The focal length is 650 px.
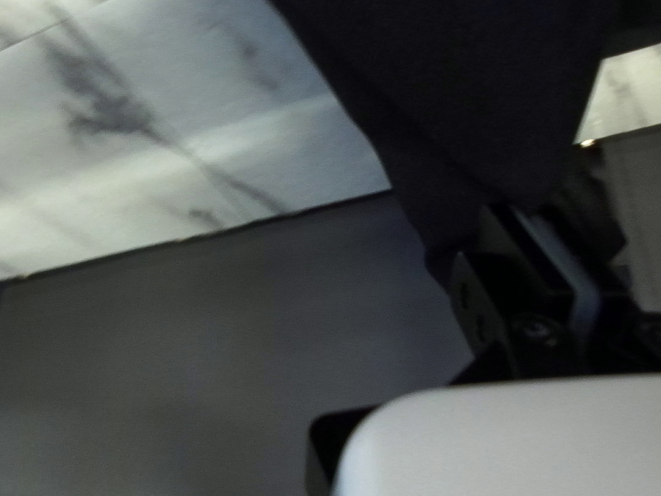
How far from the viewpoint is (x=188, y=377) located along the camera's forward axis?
361 millimetres

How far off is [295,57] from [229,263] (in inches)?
6.18

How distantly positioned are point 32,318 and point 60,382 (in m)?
0.077

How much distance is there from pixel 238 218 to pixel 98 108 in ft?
0.341

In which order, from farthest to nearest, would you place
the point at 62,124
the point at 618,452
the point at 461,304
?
the point at 62,124 > the point at 461,304 > the point at 618,452

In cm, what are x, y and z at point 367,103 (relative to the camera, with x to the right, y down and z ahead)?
(1.0, -4.1, 18.3)

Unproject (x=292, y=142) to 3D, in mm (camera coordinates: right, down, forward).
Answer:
(-18, -50, 305)

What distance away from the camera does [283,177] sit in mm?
328

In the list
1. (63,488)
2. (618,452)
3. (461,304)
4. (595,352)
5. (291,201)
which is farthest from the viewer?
(63,488)

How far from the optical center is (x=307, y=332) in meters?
0.342

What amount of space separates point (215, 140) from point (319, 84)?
6.2 centimetres

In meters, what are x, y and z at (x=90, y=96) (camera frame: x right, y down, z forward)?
(-0.109, -0.069, 0.280)

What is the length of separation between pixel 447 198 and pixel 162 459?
0.236 metres

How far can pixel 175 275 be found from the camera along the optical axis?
0.401m

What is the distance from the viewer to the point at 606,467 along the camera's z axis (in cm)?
7.3

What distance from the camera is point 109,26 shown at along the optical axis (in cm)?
24.7

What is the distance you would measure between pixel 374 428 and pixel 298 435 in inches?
9.81

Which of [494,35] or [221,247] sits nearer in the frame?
[494,35]

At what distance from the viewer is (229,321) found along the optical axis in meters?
0.366

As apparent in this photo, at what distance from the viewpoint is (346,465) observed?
77 millimetres

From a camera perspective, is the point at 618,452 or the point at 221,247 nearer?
the point at 618,452

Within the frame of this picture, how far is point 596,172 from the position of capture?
32.3 centimetres

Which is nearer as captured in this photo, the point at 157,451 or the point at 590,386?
the point at 590,386
